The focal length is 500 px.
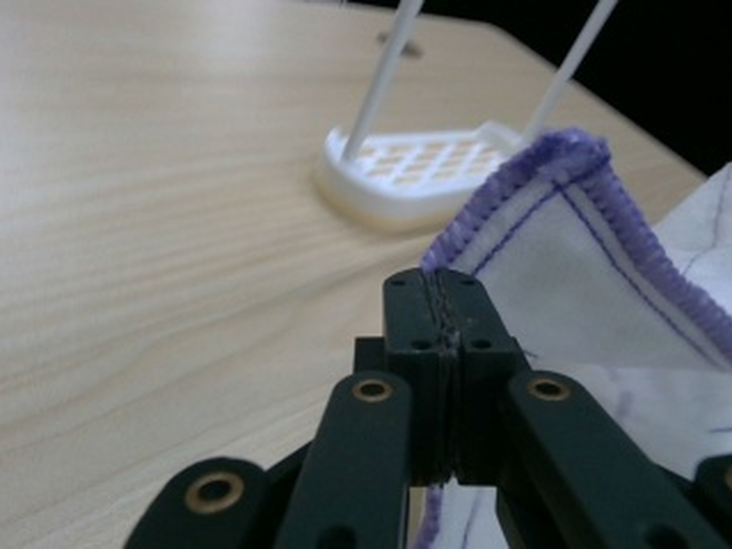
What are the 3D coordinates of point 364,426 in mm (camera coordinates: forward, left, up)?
(63, 0, -19)

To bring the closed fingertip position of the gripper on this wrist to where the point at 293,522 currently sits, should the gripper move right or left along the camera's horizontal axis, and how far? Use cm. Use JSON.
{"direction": "left", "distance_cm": 2.2}

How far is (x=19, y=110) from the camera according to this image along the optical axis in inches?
9.26

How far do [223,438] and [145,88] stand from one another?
0.213 meters

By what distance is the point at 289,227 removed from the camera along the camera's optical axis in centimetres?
24.2

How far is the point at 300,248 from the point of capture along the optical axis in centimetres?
23.4

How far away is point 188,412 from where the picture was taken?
0.163 metres

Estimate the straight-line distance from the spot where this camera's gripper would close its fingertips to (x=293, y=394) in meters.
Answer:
0.086

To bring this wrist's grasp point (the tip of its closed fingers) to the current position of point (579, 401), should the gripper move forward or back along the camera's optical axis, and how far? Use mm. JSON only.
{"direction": "back", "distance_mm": 48}

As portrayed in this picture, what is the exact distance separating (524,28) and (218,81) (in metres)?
1.130

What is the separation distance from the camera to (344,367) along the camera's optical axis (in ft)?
0.640

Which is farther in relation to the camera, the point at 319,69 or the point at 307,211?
the point at 319,69

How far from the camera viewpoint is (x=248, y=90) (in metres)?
0.319

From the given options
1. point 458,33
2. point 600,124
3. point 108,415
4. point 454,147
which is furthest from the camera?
point 458,33

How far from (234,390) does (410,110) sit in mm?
279

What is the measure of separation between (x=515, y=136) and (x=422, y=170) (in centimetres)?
9.5

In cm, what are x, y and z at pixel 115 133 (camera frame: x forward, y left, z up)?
(24.6, 12.2, 6.9)

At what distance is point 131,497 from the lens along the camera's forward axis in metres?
0.141

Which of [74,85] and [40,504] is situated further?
[74,85]

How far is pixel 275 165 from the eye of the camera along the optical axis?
0.893ft

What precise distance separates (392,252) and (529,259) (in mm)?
132

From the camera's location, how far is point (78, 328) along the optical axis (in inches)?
6.73

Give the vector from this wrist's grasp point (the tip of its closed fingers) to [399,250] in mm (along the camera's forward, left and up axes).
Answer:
(144, -2, 20)

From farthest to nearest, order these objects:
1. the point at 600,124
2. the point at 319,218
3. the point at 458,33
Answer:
the point at 458,33 > the point at 600,124 > the point at 319,218

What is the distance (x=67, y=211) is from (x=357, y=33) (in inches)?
13.67

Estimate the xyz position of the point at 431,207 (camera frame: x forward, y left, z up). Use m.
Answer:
(0.265, -0.035, 0.036)

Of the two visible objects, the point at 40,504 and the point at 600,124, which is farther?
the point at 600,124
